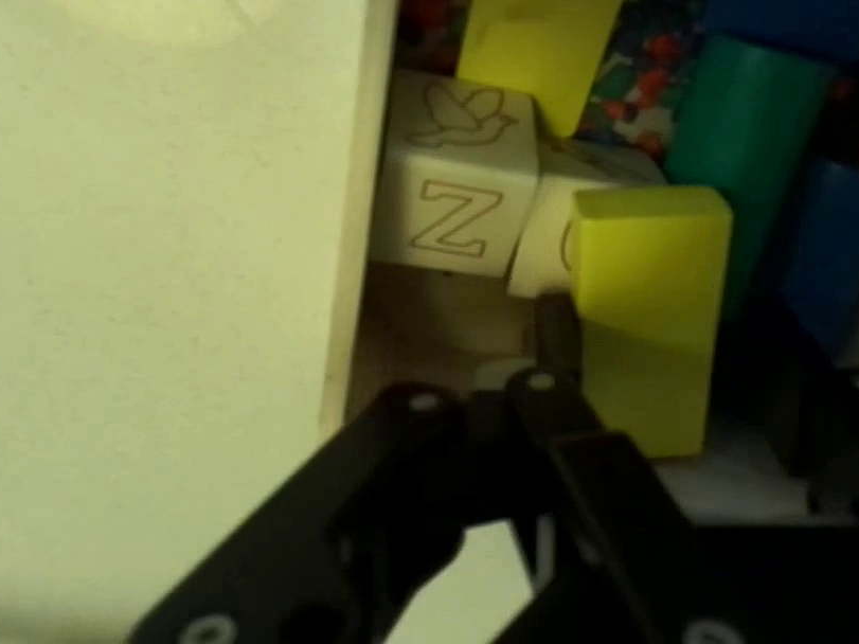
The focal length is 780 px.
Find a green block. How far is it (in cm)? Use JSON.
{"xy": [748, 124], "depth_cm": 16.0}
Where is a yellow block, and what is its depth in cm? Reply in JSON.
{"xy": [644, 304], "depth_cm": 15.4}
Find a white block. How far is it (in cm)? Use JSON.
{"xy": [458, 200], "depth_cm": 15.1}
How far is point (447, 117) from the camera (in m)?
0.155
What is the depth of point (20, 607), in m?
0.225
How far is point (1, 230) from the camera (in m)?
0.178
